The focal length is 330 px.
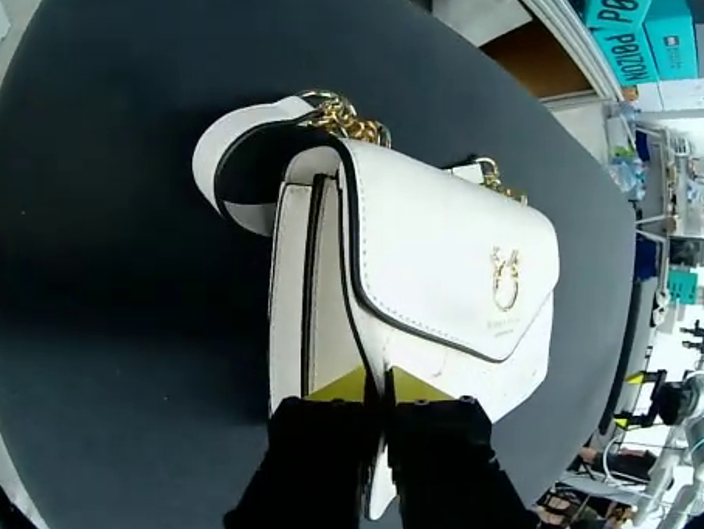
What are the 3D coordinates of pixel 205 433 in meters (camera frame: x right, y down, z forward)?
(-0.078, 0.088, 0.143)

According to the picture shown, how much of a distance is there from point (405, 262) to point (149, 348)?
0.393ft

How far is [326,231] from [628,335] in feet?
4.772

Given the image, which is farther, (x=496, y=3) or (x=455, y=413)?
(x=496, y=3)

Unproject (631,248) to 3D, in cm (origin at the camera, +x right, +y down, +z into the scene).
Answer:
(78.5, -3.8, 67.7)

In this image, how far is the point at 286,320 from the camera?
0.131 metres

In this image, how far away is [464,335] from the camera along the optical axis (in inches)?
5.18

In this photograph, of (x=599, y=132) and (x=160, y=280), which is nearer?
(x=160, y=280)

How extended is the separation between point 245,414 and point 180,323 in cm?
6.0

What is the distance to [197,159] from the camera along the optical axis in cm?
13.0

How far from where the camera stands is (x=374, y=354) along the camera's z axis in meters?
0.105

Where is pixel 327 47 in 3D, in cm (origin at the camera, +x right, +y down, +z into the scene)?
(-1.7, -12.6, 16.1)

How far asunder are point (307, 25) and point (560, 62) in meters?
1.153

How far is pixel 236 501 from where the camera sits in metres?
0.152

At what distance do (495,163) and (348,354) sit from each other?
0.705ft

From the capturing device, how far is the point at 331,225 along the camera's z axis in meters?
0.116

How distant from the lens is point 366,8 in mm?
171

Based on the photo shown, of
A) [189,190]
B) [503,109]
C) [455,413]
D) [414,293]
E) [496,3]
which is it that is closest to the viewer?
[455,413]

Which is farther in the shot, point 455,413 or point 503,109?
point 503,109

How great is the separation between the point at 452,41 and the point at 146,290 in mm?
275

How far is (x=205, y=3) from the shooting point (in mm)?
119

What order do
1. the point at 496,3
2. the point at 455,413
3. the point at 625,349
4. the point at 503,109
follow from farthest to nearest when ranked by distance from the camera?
the point at 625,349
the point at 496,3
the point at 503,109
the point at 455,413

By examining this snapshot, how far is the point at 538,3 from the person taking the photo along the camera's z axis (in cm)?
42.3
